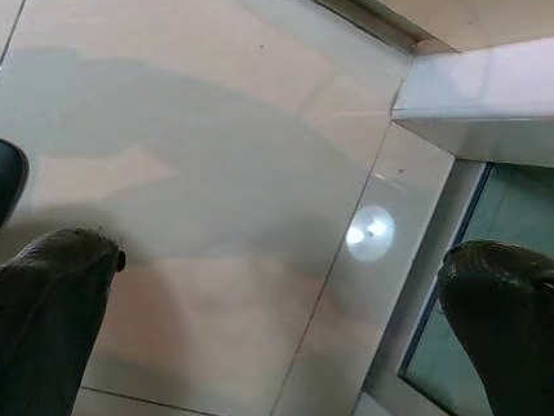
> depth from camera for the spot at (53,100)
About 0.564 m.
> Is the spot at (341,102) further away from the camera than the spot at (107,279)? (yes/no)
Yes
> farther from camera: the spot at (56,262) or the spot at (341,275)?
The spot at (341,275), I'd say.
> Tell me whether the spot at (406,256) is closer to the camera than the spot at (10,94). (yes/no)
No
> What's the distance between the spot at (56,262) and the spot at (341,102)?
Approximately 0.653 m.
